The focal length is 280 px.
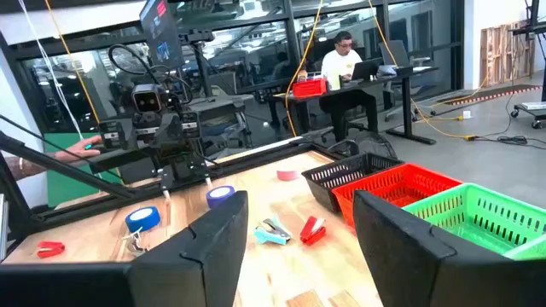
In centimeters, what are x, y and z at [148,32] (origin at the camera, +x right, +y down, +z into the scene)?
(-66.6, -62.5, 142.2)

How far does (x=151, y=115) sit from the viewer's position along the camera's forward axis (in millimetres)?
528

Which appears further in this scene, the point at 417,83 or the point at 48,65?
the point at 417,83

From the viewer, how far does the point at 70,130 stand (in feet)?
11.022

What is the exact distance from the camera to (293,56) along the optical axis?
3.718m

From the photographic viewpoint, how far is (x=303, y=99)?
245.9 centimetres

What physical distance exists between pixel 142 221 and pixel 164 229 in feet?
0.169

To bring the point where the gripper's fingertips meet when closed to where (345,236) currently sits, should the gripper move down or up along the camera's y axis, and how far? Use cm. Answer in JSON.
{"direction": "down", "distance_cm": 10.3}

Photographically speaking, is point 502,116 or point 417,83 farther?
point 417,83

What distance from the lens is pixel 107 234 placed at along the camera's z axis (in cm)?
55.4

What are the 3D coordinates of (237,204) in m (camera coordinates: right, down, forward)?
(-0.013, 0.017, 0.091)

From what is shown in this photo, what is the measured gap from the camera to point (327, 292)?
1.037 feet

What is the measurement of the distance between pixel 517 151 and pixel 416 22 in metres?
2.813

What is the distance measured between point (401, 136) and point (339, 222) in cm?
305.7

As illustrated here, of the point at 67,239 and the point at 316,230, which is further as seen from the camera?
the point at 67,239

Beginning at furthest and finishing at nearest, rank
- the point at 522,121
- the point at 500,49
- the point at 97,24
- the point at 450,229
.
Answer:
the point at 500,49
the point at 97,24
the point at 522,121
the point at 450,229

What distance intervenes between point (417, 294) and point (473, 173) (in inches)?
98.53

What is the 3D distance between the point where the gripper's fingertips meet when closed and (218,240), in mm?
47

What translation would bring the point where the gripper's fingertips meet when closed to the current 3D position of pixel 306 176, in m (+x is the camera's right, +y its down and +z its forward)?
(0.042, 0.024, 0.400)

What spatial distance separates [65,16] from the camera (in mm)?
3025

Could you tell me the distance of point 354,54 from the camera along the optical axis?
11.166 feet

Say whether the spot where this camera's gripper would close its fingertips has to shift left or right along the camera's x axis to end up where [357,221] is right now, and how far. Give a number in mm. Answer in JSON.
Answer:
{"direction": "right", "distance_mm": 18}

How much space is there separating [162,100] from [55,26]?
3534 millimetres

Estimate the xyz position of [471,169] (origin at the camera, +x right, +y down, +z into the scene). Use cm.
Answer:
(152.9, 12.3, 217.4)

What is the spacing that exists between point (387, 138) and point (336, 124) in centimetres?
65.3

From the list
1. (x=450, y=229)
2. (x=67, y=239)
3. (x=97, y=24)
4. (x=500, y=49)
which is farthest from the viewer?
(x=500, y=49)

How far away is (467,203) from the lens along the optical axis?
0.364 meters
